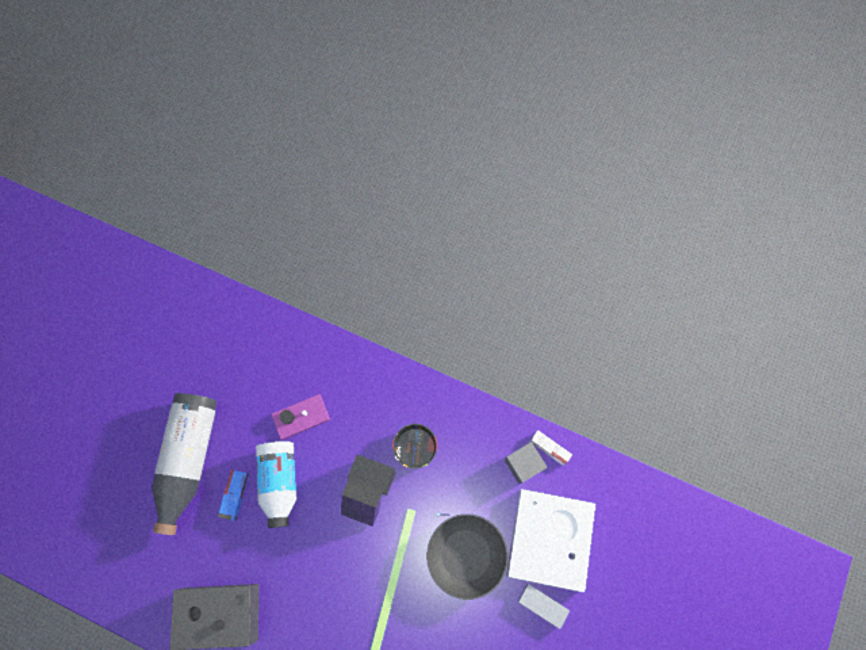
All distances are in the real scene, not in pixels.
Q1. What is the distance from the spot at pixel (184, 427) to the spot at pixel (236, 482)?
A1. 109 millimetres

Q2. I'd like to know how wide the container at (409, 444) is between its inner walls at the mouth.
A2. 62 millimetres

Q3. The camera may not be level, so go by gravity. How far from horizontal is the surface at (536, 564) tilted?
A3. 0 degrees

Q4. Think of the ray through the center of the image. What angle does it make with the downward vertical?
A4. 17 degrees

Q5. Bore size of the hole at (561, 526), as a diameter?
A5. 46 millimetres

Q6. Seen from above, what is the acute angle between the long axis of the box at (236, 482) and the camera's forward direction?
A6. 10 degrees

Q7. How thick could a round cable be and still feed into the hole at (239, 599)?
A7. 14 millimetres

